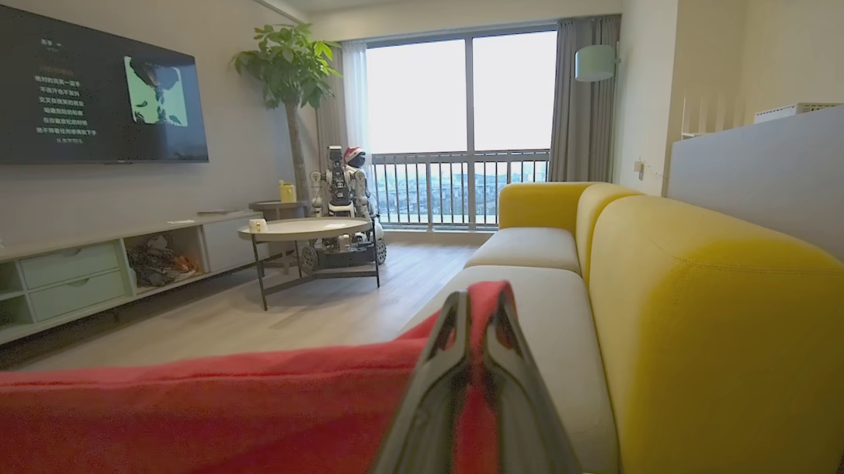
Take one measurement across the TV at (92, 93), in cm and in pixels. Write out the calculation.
Actual size ≈ 70.1 cm
Endpoints: (92, 29), (92, 162)
Apparent size = 162 − 29 = 133 px
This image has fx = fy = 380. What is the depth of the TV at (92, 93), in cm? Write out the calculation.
Depth = focal length × actual size ÷ apparent size = 380 × 70.1 ÷ 133 = 200.3 cm
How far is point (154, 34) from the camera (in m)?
2.332
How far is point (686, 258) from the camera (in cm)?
58.9
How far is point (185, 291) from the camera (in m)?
2.616
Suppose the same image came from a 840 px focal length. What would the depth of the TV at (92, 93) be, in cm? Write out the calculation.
Depth = focal length × actual size ÷ apparent size = 840 × 70.1 ÷ 133 = 442.7 cm
